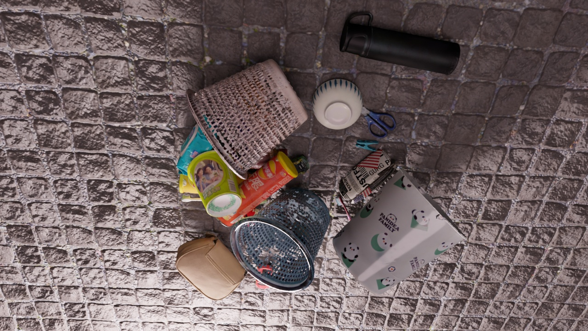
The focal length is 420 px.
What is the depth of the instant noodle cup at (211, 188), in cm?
95.1
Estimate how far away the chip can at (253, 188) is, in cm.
100.2
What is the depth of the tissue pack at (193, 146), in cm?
99.4
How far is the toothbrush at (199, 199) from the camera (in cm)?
109.4
